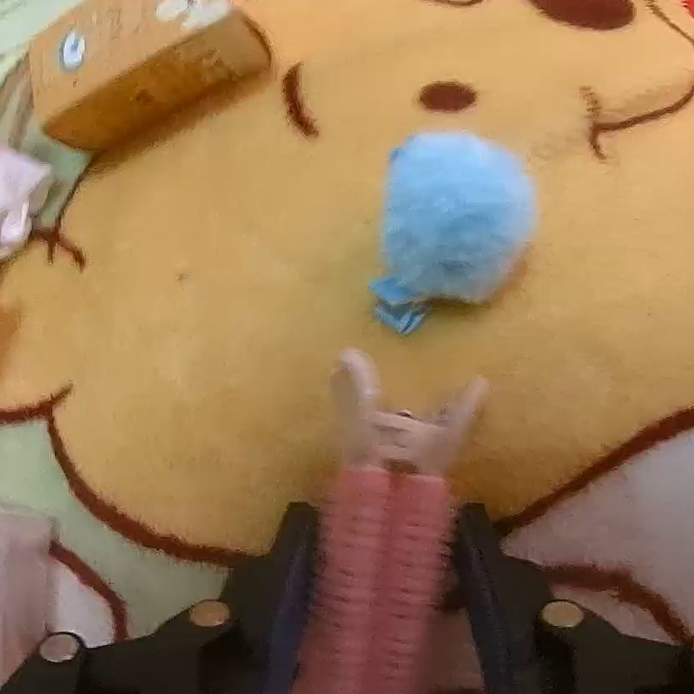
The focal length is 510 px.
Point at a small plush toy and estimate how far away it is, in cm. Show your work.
Pixel: (460, 203)
Opposite edges: (384, 225), (525, 247)
Span in the image = sqrt((525 - 384)**2 + (247 - 225)**2) = 143 px
Real span ~ 3.3 cm
Distance from the camera = focal length * real span / span in the image = 510 * 3.3 / 143 = 11.8 cm
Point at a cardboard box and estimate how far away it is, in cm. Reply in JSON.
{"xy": [165, 35], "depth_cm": 12.2}
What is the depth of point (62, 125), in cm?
13.4
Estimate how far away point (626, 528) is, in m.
0.111
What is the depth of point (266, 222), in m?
0.140
